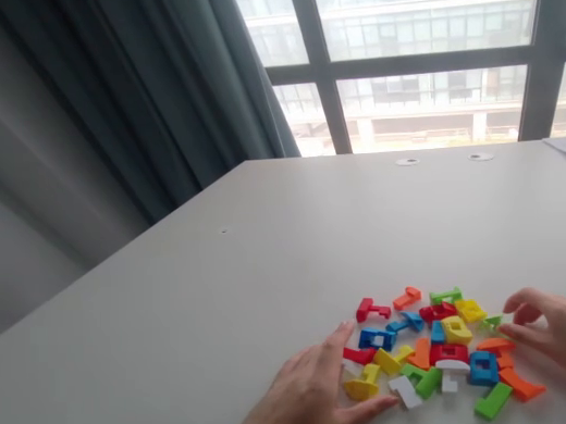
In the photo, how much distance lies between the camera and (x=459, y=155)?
85.8 cm

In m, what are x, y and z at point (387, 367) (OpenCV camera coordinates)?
(0.092, 0.194, 0.288)

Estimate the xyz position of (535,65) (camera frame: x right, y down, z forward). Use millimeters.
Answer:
(850, -692, 1060)

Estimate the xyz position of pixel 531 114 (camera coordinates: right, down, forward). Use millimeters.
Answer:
(917, -515, 1141)

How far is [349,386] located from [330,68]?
1.379 m

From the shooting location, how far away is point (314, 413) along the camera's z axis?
0.788 ft

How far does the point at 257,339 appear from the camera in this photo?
2.208ft

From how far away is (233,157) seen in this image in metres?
1.441

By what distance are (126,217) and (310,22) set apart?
43.60 inches

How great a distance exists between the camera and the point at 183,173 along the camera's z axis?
1.456 meters

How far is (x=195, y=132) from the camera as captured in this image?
4.484 ft

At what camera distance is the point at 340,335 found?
0.302 m

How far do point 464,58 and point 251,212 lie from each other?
116.1 cm

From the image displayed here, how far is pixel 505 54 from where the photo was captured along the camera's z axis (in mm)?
1140

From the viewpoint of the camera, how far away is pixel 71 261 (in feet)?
5.472

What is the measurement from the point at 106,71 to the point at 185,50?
25.7 centimetres
